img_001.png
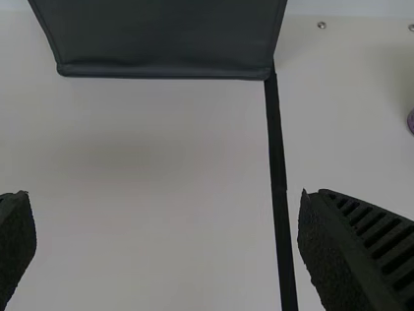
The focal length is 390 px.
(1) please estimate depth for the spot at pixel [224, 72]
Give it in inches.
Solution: The camera is 21.4 in from the spot at pixel [224, 72].
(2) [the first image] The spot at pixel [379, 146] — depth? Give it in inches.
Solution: 20.1 in from the camera.
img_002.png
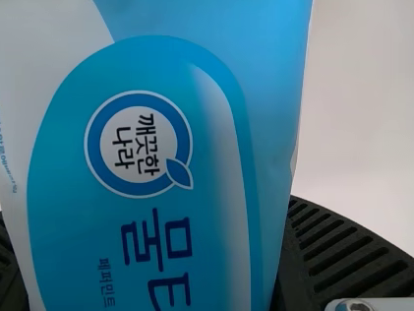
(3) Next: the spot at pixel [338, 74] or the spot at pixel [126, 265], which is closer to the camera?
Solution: The spot at pixel [126, 265], it seems.
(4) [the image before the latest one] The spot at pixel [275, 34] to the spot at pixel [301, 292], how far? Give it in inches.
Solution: Close to 12.3 in.
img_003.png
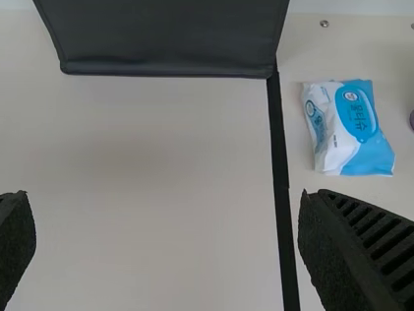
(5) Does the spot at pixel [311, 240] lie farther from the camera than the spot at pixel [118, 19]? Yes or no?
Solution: no
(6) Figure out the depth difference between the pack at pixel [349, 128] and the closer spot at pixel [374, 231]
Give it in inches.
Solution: 14.1 in, approximately.
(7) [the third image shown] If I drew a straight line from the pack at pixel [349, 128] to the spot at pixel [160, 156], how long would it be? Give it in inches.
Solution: Close to 9.0 in.
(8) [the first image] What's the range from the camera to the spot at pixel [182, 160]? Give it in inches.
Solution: The depth is 19.2 in.
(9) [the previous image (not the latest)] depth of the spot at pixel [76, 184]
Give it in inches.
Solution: Somewhere near 2.8 in.
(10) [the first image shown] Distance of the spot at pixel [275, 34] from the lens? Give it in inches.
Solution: Its depth is about 19.4 in.
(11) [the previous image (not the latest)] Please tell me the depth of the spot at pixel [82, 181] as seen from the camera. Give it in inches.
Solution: 2.8 in, roughly.
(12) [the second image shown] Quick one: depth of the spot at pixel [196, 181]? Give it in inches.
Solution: About 2.8 in from the camera.
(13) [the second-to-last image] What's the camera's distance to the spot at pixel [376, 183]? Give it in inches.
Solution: It's 8.4 in away.
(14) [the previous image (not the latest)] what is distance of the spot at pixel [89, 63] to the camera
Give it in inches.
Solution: The depth is 2.6 in.
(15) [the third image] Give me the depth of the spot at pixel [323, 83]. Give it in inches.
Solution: The spot at pixel [323, 83] sits about 19.5 in away.
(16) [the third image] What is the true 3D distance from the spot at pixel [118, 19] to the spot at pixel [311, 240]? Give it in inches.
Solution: roughly 17.0 in
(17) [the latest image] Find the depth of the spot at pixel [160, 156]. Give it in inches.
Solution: Close to 19.3 in.
